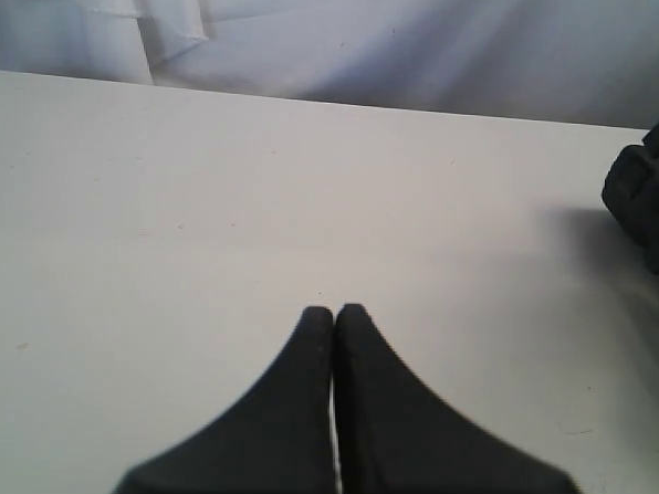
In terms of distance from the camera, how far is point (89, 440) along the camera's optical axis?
0.964 feet

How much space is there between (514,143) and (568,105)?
30.0cm

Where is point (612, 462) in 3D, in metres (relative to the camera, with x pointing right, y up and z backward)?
(0.151, -0.115, -0.300)

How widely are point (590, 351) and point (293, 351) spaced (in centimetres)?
32.6

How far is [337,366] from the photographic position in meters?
0.10

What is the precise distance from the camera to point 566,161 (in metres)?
0.58

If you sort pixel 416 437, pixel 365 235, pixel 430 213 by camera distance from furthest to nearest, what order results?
pixel 430 213 → pixel 365 235 → pixel 416 437

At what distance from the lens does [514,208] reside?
501 mm

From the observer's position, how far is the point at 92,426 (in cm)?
30.1

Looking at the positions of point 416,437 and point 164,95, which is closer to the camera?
point 416,437

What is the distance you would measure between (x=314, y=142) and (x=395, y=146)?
89 millimetres

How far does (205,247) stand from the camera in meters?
0.43

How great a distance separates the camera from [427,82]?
2.733 feet

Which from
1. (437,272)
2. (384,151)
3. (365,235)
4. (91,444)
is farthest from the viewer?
(384,151)

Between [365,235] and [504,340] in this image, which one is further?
[365,235]

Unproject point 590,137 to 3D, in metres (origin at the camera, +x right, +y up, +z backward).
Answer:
(0.307, 0.129, -0.638)

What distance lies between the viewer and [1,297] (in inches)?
14.77

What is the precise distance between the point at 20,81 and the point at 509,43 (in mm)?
672

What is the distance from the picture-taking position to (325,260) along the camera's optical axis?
0.42 metres

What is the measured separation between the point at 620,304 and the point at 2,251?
18.09 inches

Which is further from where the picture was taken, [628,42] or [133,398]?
[628,42]

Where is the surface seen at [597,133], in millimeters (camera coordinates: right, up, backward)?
(321, 137, -651)

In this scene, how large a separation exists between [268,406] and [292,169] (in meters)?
0.47
